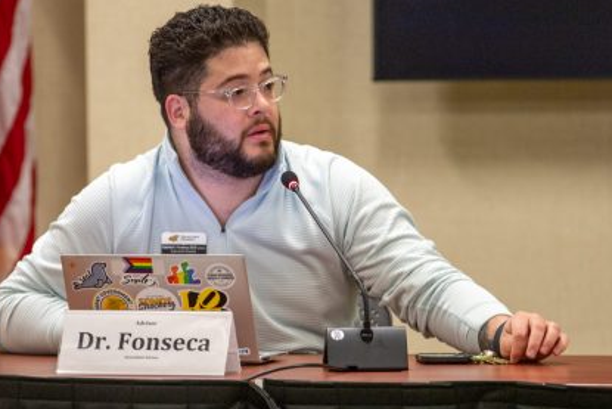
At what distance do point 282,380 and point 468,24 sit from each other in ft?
15.6

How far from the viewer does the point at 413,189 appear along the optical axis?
31.3 ft

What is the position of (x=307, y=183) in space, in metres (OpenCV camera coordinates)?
(0.00, -0.05, 6.39)

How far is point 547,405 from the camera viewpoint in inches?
173

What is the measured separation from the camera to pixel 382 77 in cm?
920

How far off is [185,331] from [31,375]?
0.31 metres

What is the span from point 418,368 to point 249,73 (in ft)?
4.34

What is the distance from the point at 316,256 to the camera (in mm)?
6240

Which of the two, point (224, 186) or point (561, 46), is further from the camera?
point (561, 46)

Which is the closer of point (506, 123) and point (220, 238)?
point (220, 238)

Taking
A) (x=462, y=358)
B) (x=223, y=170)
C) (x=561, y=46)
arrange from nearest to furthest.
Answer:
(x=462, y=358) → (x=223, y=170) → (x=561, y=46)

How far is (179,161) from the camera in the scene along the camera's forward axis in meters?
6.45

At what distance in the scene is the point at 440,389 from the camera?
4.46 meters

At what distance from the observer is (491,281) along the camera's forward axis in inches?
375

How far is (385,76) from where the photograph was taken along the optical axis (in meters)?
9.20

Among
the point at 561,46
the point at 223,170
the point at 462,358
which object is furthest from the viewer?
the point at 561,46

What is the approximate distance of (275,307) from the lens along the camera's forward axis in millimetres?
6196

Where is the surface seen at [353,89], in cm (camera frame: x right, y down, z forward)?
(17, -42, 959)

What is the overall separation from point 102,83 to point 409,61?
1.07 metres

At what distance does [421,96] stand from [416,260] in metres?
3.48

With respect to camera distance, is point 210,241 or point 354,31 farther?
point 354,31

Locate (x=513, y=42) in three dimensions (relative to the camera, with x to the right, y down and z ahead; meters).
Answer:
(0.72, -0.56, 9.13)

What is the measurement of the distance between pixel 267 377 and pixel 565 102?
15.7 feet
